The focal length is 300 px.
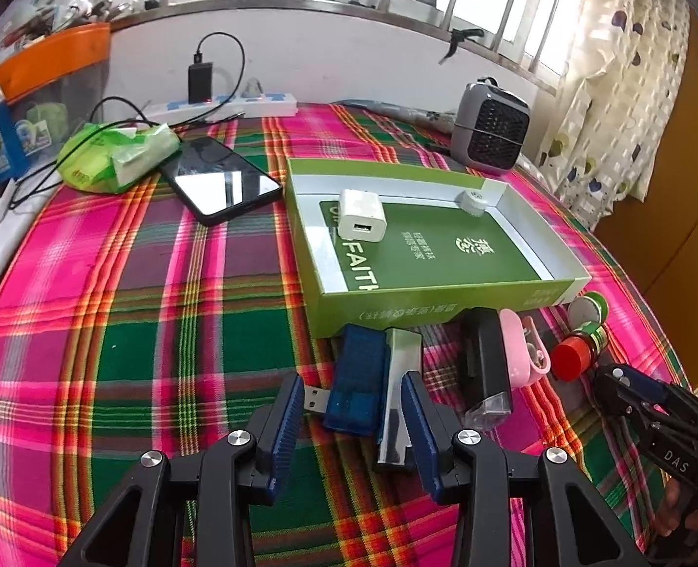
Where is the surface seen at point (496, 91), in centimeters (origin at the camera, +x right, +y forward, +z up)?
(19.6, 30.8, 26.2)

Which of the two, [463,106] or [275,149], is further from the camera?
[463,106]

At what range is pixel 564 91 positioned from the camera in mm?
465

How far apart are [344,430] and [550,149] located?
0.745 metres

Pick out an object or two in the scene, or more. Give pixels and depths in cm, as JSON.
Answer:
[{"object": "plaid bench", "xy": [157, 313], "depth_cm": 14.6}, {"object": "blue USB stick", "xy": [352, 386], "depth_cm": 12.6}, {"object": "small white jar", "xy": [472, 201], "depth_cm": 27.1}, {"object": "white USB charger", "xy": [361, 215], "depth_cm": 20.4}, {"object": "green box lid", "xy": [430, 302], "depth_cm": 15.3}]

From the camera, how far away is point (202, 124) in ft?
1.171

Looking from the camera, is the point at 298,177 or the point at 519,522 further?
the point at 298,177

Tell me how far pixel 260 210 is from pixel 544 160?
68.6 cm

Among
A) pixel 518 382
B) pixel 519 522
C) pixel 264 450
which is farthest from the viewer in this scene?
pixel 518 382

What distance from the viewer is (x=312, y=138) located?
1.122ft

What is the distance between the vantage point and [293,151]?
30.5 cm

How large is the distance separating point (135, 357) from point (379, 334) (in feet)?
0.424

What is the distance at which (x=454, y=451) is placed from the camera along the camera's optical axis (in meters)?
0.071

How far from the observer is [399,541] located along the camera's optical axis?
91 mm

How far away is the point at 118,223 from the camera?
19.0cm

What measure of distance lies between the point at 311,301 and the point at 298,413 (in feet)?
0.205

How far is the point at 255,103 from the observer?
1.238ft

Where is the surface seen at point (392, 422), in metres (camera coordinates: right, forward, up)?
(0.020, 0.122, -0.061)
